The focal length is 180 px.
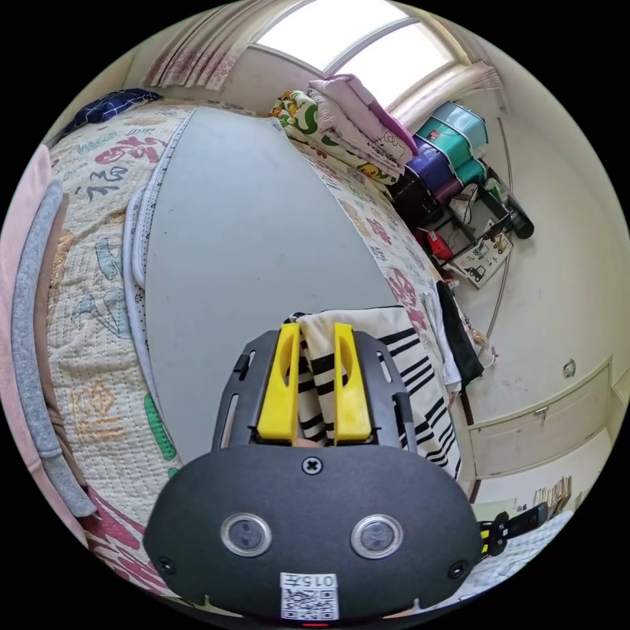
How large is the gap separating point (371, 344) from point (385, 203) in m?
1.369

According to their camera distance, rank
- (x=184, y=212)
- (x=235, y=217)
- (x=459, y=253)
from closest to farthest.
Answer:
(x=184, y=212) → (x=235, y=217) → (x=459, y=253)

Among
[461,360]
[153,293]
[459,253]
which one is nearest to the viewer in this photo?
[153,293]

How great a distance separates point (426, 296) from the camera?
58.5 centimetres

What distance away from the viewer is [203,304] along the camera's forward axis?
0.170 meters

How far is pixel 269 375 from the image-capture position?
0.083 metres

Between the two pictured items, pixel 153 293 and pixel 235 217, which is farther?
pixel 235 217

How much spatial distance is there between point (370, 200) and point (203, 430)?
1099 mm

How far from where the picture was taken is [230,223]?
0.233 metres

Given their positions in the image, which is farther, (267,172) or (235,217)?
(267,172)

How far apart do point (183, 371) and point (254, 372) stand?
0.342 ft

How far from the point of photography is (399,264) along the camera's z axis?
2.030 ft

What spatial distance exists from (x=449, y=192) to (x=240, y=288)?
7.417 feet

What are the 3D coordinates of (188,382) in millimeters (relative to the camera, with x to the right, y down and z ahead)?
(-112, 54, 134)

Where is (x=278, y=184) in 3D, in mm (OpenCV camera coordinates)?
(-89, -323, 360)

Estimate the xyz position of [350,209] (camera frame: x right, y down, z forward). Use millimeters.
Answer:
(123, -396, 579)

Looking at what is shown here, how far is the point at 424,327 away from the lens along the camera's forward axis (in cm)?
52.4

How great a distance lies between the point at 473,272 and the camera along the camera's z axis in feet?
5.094

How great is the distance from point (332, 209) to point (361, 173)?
0.934 m

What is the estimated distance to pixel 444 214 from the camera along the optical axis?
1.658 m

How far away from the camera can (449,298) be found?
1.854 ft

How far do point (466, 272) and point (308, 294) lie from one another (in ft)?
7.214
